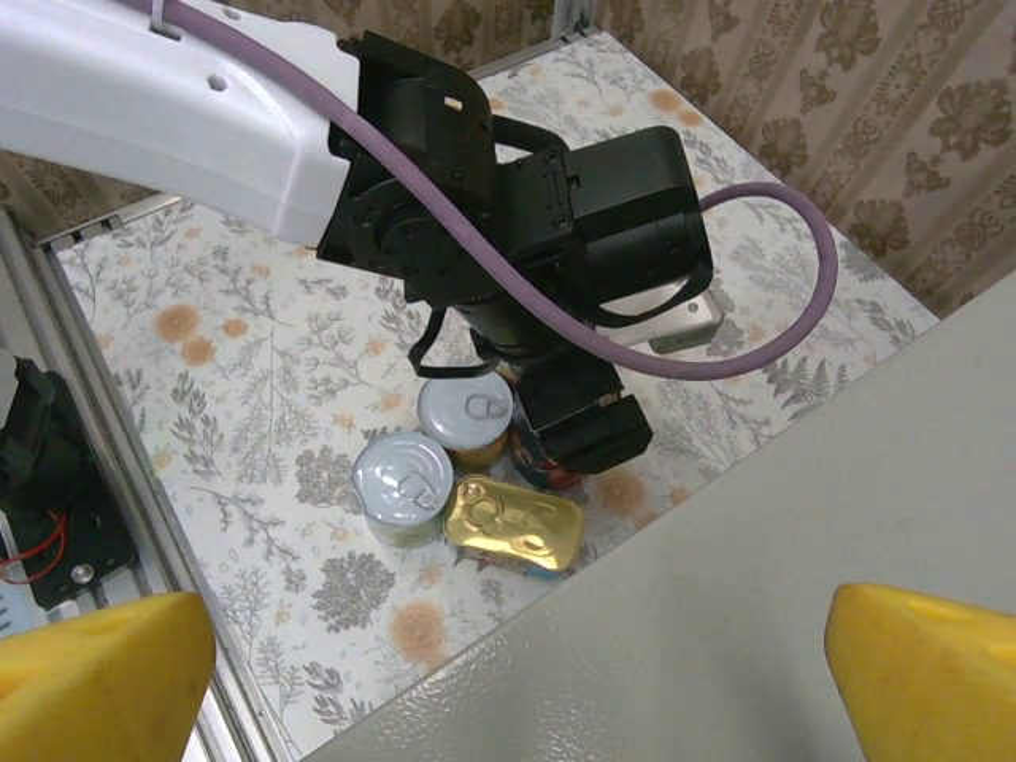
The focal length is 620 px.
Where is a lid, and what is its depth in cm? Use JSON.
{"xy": [404, 477], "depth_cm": 45.6}
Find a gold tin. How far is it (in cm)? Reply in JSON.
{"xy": [499, 519], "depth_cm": 45.7}
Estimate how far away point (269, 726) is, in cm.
42.8
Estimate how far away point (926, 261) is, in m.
0.63
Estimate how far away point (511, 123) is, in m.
0.28
